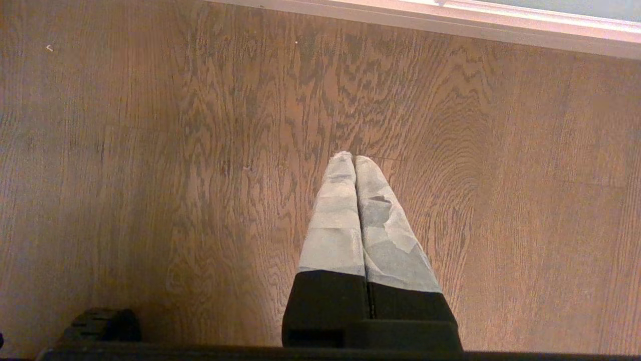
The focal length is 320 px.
How far away does the wood floor located at column 150, row 151 sit from the point where this was shot, in cm? Tell me briefly.
Answer: 57.6 centimeters.
Please tell me the depth of pixel column 421, row 143 as seen from the camera. (in cm) Tell me briefly.
Answer: Roughly 58.5 centimeters from the viewpoint.
What distance separates pixel column 50, row 84 from the wood floor located at column 150, row 151, in cm? Tell me briefly.
Answer: About 20.7 centimeters.
Tell me how far into the scene pixel column 12, row 165 sits, measured from the camera. (in cm) Tell me briefly.
Answer: Close to 57.2 centimeters.
Guess how far pixel column 465, row 187 is from the lens. (in cm) Tell me briefly.
Answer: It's roughly 59.6 centimeters from the lens.
Depth of pixel column 104, row 181 from the viewer, in cm? Tell me briefly.
Answer: It's roughly 57.9 centimeters from the lens.
From where this photo was taken, how far away is pixel column 195, row 111, in cm? Tell me briefly.
Answer: Looks like 57.1 centimeters.
How far back from the lens is pixel column 50, row 84, in cm? Tell me briefly.
Answer: 56.1 centimeters from the camera.
